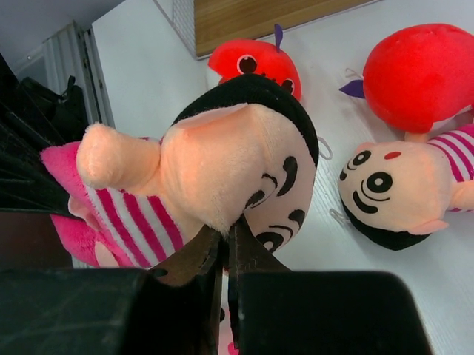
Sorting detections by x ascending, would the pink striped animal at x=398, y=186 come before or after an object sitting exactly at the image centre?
After
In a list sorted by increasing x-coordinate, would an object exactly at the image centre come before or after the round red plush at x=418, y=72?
Before
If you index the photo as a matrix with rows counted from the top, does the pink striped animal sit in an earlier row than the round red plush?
No
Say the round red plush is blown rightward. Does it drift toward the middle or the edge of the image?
The edge
